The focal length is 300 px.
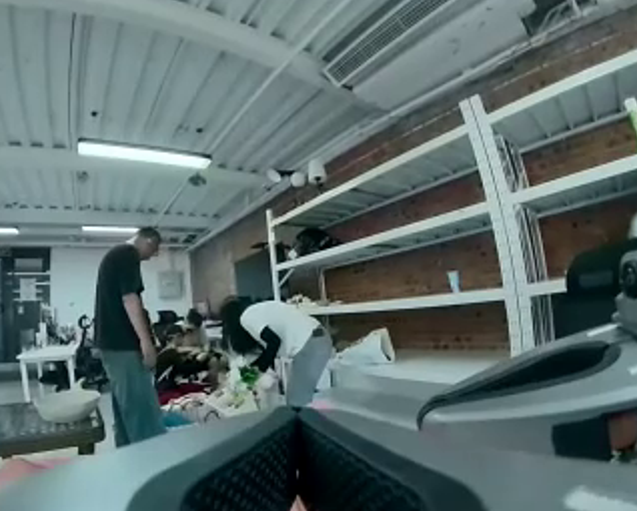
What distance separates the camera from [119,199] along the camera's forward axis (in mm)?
4112

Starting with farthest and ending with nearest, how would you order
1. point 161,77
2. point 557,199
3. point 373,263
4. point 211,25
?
point 373,263 → point 161,77 → point 211,25 → point 557,199

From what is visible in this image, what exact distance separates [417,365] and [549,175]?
4.886 feet

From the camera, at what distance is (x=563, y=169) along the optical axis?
5.275 ft

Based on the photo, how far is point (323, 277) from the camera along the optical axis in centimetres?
319.5

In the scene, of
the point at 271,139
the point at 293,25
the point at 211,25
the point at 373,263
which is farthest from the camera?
the point at 271,139

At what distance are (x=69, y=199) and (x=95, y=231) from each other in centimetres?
75.3

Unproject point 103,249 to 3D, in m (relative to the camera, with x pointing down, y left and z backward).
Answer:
(-0.124, 3.869, -4.702)

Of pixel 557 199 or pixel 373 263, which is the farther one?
pixel 373 263

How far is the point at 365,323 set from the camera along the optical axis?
2.782 meters

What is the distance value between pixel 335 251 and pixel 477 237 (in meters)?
1.030

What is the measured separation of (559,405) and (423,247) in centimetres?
241.9

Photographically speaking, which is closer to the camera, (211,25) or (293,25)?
(211,25)

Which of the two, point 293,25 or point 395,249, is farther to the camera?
point 395,249

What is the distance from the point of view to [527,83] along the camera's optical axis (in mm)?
1733

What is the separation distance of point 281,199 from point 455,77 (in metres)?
2.519

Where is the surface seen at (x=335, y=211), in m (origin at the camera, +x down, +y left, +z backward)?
(-0.398, -0.155, -2.716)

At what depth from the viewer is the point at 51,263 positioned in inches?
159.37

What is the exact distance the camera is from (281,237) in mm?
3303

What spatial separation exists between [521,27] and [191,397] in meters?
3.465

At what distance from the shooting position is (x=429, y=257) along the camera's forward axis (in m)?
2.345

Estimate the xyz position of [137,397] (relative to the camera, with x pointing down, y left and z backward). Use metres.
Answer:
(0.824, 1.032, -1.467)

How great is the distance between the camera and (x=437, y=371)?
1689 millimetres
